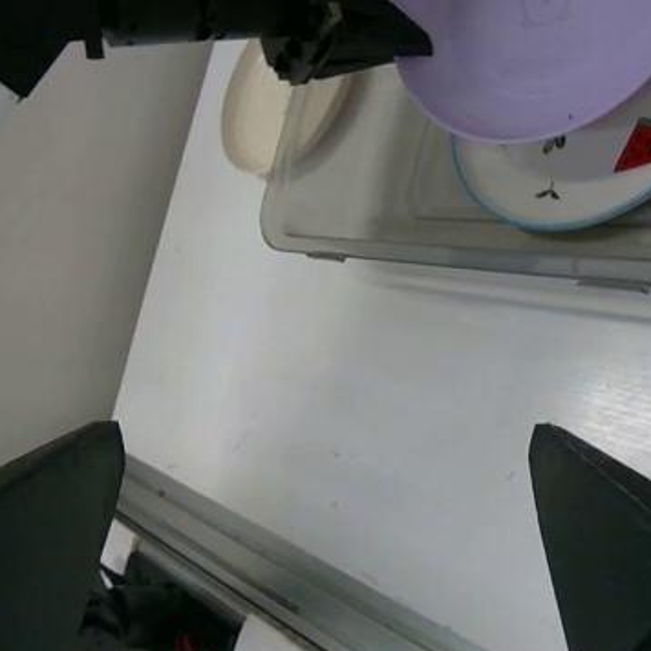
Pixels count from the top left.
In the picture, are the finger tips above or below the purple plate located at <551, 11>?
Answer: below
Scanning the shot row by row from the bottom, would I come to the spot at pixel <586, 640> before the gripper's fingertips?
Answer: yes
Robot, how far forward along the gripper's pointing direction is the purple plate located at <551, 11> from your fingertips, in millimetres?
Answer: 353 mm
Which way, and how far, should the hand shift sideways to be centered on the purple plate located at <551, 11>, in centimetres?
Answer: right: 12.5 cm
